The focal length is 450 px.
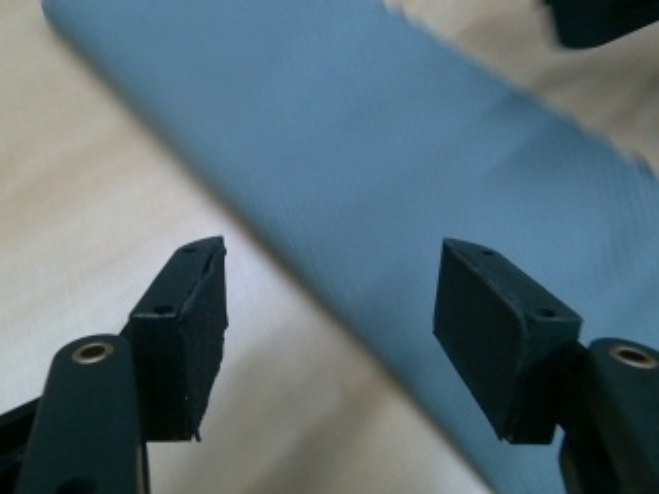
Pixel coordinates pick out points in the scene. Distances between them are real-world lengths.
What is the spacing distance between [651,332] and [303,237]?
0.107 m

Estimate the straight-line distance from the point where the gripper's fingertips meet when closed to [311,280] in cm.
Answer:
2.3

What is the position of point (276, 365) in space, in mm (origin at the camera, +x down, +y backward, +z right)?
(33, -123, -15)

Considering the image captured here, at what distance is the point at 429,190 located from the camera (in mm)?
157

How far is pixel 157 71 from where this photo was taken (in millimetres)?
169

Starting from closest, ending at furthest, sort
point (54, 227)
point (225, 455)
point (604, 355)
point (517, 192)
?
point (604, 355), point (225, 455), point (54, 227), point (517, 192)

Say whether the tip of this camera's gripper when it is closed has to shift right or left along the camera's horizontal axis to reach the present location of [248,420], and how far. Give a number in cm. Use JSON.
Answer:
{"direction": "left", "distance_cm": 2.0}

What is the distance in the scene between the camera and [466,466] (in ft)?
0.382

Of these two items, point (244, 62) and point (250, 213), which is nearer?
point (250, 213)

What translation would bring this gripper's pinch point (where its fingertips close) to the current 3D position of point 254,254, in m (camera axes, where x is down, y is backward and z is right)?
(-0.005, -0.025, -0.023)

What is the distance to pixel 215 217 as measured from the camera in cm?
14.4

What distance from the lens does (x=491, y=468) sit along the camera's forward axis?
0.115 metres

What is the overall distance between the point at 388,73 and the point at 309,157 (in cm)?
5.4

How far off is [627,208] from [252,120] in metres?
0.134

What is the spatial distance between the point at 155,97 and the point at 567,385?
0.520 feet

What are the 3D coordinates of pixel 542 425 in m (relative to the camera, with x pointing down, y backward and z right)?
(0.028, -0.072, 0.033)

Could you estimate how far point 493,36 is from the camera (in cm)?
20.4

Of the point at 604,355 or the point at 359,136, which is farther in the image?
the point at 359,136

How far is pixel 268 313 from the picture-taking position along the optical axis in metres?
0.130

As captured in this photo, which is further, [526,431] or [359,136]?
[359,136]

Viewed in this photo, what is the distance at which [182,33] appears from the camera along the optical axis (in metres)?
0.179

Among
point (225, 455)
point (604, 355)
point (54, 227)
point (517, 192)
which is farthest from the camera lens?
point (517, 192)

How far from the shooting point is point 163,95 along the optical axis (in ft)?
0.540

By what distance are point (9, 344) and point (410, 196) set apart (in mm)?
131

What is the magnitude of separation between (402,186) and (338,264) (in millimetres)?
38

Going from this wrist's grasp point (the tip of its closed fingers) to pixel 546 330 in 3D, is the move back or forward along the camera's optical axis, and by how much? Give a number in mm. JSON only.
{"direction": "back", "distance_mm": 46}

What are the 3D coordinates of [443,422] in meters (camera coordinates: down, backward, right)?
(0.046, -0.120, 0.030)
